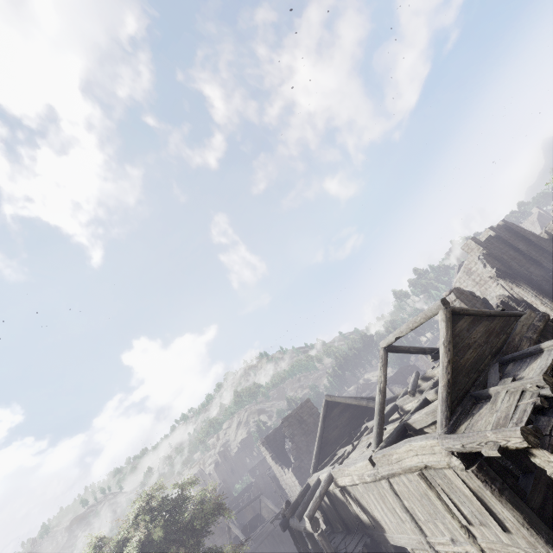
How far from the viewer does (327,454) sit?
1980 centimetres

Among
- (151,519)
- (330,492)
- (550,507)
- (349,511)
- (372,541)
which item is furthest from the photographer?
(151,519)

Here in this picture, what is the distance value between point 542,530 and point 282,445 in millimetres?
29595

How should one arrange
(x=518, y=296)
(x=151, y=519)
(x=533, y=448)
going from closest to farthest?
1. (x=533, y=448)
2. (x=151, y=519)
3. (x=518, y=296)

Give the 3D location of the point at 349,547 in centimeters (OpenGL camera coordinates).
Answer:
(371, -1378, -1406)

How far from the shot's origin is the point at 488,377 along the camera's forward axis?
9633 mm

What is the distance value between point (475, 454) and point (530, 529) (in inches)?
65.5

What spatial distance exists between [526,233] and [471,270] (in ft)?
34.2

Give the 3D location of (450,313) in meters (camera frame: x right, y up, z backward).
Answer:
(7.06, -1.49, -11.21)

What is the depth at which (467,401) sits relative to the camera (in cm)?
912

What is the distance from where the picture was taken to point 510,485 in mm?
7496

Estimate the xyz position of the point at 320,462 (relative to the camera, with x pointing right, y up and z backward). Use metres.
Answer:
(3.12, -13.07, -19.41)

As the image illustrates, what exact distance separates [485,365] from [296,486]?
23934mm

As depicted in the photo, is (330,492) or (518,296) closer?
(330,492)

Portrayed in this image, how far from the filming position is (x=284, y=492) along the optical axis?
41.2 m

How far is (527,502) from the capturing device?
7.25m

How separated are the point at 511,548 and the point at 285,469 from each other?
2375 centimetres

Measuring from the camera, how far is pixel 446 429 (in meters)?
8.38

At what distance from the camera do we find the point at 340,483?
46.9ft

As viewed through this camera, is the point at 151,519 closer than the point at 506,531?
No

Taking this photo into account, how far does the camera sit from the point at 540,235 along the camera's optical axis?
35.1 meters

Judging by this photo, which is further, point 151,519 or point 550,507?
point 151,519

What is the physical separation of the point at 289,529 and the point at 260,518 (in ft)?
81.9
